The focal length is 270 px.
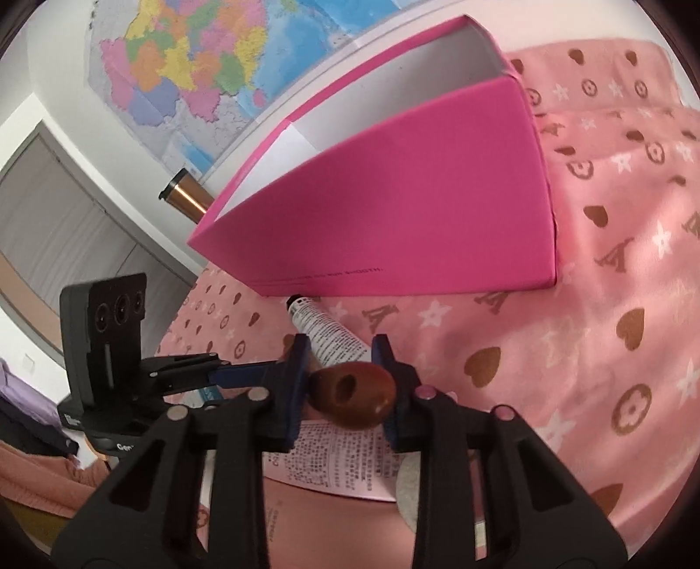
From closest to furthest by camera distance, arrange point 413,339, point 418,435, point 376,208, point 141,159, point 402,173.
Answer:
point 418,435 → point 402,173 → point 376,208 → point 413,339 → point 141,159

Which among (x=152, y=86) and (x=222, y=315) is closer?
(x=222, y=315)

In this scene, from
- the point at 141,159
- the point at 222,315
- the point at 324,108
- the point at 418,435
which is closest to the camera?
the point at 418,435

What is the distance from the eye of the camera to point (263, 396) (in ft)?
0.24

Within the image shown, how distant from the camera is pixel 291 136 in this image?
0.35 meters

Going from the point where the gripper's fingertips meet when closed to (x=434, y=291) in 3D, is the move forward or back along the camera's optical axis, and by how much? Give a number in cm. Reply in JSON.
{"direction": "forward", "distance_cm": 2.0}

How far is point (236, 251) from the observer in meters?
0.20

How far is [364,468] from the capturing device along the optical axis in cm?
9.5

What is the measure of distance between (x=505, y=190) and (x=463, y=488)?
0.282ft

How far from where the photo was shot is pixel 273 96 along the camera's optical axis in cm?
35.9

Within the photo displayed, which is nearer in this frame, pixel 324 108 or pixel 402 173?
pixel 402 173

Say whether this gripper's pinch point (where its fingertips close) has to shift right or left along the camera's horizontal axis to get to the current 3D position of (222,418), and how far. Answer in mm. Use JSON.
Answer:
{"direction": "left", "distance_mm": 35}

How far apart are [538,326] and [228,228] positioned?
0.624 ft

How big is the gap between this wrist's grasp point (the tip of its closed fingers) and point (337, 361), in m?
0.03

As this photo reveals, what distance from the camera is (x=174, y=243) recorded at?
1326 millimetres

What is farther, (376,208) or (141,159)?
(141,159)

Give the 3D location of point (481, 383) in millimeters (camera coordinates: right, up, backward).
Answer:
(63, -48, -101)

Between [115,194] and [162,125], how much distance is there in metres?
0.98

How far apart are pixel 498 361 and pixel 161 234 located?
161.9 centimetres

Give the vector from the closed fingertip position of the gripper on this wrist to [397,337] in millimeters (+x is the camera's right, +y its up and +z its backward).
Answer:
(33, -1, -25)

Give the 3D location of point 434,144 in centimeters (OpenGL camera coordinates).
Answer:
(2.9, 3.9, -7.1)

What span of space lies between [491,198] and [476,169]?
0.044 ft

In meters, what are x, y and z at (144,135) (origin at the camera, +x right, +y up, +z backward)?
(-0.580, 0.414, -0.561)

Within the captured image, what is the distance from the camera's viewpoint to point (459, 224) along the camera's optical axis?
0.10 meters

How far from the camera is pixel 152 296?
1.24 meters

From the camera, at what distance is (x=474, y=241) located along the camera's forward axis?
101 millimetres

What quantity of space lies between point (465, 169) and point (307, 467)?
14.2 centimetres
